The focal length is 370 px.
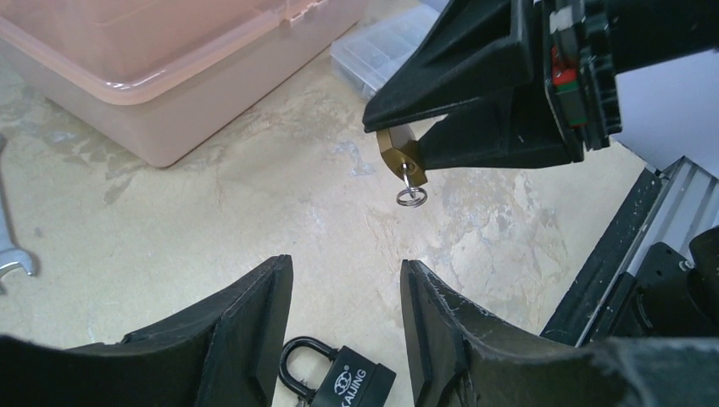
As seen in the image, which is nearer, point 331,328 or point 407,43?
point 331,328

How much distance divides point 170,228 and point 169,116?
0.328ft

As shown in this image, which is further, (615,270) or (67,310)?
(615,270)

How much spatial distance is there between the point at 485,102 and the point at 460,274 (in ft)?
0.711

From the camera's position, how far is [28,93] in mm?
376

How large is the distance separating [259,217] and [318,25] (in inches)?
9.70

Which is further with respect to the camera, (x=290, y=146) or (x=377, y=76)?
(x=377, y=76)

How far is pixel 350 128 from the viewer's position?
0.441 meters

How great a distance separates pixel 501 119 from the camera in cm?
18.1

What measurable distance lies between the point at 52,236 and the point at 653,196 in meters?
0.687

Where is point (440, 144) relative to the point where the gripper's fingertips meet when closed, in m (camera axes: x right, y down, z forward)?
(0.049, -0.058, 0.048)

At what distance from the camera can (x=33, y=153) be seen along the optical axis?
0.342 metres

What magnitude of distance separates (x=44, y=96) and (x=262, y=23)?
25.2 cm

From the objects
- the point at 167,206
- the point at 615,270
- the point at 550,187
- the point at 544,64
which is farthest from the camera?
the point at 550,187

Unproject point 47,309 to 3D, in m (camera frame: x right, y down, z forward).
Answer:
(-0.244, 0.079, 0.276)

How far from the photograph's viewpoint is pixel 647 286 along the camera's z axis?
38.7cm

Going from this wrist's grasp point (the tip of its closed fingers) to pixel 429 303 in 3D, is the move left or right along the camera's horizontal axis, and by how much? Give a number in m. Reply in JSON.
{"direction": "right", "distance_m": 0.025}

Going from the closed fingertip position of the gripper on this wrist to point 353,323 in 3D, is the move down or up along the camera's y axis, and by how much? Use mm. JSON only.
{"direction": "down", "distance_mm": 78}

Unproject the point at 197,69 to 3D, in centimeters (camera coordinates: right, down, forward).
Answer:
(-13.6, -11.0, 29.2)

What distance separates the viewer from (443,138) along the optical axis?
7.75 inches

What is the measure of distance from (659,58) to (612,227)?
368 millimetres

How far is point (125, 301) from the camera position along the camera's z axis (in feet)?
0.954

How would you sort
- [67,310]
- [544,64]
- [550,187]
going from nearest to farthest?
[544,64], [67,310], [550,187]

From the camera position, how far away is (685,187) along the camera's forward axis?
1.659 ft

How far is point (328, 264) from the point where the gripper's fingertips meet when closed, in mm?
199

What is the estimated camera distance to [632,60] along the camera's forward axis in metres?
0.144

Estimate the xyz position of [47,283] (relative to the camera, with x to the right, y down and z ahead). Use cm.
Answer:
(-25.3, 6.1, 28.6)
